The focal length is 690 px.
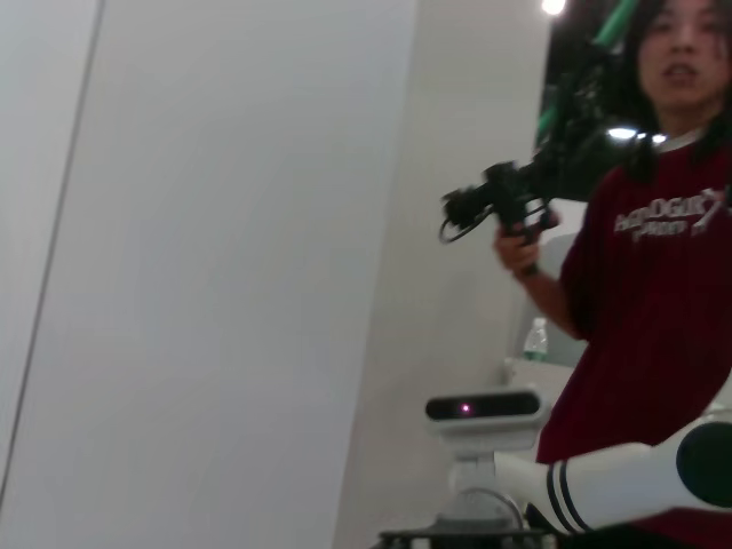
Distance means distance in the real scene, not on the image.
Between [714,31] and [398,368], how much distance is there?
3.720 feet

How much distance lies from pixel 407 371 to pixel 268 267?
3.585ft

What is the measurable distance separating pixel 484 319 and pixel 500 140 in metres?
0.520

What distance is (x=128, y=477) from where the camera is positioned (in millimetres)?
839

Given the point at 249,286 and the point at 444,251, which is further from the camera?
the point at 444,251

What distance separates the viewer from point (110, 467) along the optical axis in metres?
0.839

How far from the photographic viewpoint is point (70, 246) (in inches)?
33.93

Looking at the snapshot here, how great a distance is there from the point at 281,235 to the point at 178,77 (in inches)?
9.47

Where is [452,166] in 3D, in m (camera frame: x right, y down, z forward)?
(0.269, -0.320, 1.998)

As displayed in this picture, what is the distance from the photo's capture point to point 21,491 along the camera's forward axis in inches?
32.54

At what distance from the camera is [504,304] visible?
78.03 inches

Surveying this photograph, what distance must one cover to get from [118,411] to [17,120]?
35.1cm

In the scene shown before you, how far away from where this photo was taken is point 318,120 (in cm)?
91.4

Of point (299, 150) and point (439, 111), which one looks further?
point (439, 111)

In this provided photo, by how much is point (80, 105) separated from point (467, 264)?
1.292 meters

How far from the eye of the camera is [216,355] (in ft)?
2.841

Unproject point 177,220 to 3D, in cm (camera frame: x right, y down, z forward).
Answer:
(-22.7, -7.3, 87.9)

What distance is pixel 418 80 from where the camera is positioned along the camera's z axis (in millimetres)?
1982

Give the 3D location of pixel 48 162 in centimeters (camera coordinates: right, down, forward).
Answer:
(-36.1, -13.4, 82.1)

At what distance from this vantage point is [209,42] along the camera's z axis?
904 millimetres

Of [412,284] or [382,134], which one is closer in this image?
[382,134]
